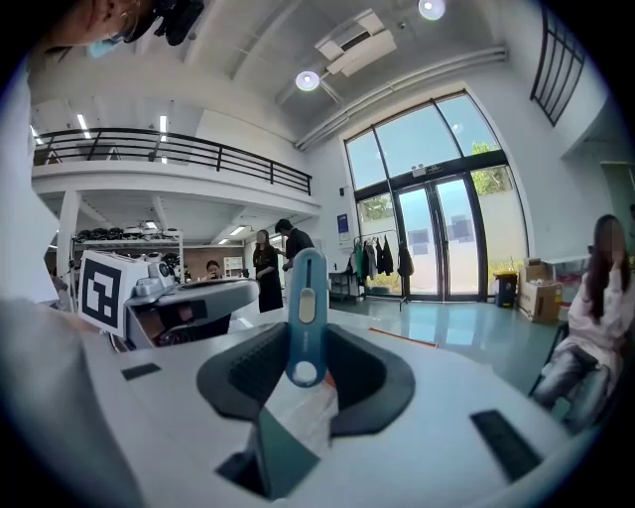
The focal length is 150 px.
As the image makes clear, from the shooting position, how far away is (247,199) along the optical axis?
2.802 m

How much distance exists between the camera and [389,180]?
295.5 centimetres

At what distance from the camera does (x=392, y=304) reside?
289.1cm

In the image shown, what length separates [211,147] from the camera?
2.413 metres

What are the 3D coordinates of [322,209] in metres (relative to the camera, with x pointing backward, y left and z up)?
(-4.054, -0.320, 1.228)

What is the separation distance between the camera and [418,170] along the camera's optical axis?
2467 mm

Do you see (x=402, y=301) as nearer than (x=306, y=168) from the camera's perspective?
Yes

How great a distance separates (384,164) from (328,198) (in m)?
1.651

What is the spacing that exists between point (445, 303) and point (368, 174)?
133.61 inches

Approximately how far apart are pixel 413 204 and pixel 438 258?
1213 mm

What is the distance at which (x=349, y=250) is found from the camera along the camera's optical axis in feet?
11.587

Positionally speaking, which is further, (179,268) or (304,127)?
(304,127)

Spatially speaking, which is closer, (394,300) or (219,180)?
(219,180)

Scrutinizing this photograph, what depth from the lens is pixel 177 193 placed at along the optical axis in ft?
6.337

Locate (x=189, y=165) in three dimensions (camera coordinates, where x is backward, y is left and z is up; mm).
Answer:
(-2178, 2390, 1738)

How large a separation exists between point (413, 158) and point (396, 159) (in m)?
0.388

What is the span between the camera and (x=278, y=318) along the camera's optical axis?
90.3cm

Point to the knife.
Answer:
[306,304]
